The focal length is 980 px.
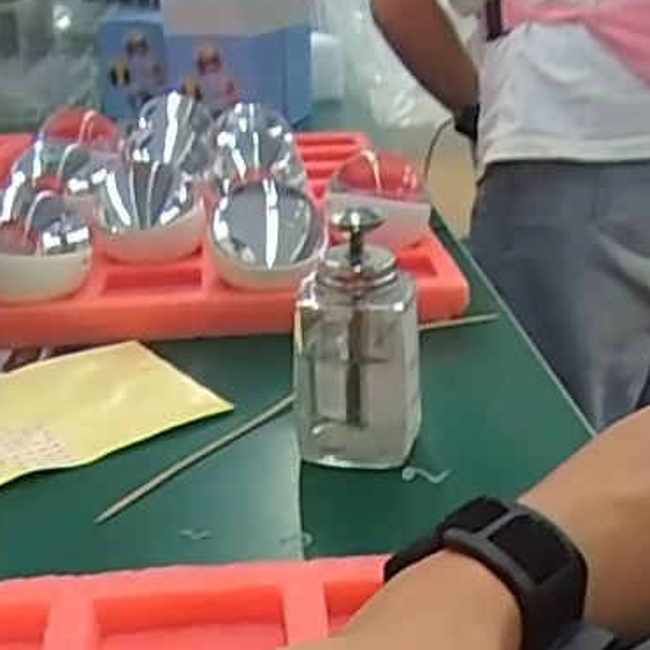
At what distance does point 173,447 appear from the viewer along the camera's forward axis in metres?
0.507

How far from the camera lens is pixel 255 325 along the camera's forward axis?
0.635m

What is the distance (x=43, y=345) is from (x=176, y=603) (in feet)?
1.022

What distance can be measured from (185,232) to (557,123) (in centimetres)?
35.4

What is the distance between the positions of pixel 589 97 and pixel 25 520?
1.947 ft

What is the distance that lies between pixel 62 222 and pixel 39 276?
37 millimetres

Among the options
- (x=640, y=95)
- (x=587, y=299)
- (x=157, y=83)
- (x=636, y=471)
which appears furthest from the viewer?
(x=157, y=83)

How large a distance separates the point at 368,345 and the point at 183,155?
0.373 metres

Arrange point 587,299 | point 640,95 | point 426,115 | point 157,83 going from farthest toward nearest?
point 426,115 > point 157,83 > point 587,299 > point 640,95

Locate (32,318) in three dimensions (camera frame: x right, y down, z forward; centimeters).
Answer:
(-18.0, -0.4, 61.5)

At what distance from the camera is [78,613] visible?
33.6 cm

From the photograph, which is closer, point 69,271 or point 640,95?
point 69,271

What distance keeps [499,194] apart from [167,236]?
38.9 centimetres

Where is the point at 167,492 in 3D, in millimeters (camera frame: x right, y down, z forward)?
(-75, 81, 475)

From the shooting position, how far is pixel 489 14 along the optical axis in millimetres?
965

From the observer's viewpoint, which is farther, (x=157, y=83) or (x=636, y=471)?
(x=157, y=83)

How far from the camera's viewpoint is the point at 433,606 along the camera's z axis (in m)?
0.234

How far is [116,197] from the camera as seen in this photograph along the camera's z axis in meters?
0.664

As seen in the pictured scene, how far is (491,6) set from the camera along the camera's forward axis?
964 mm

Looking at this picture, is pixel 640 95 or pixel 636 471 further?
pixel 640 95

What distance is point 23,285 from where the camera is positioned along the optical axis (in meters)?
0.630

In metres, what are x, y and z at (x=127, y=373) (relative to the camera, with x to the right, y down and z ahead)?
(-0.116, 0.028, 0.583)

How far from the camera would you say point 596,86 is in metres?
0.833
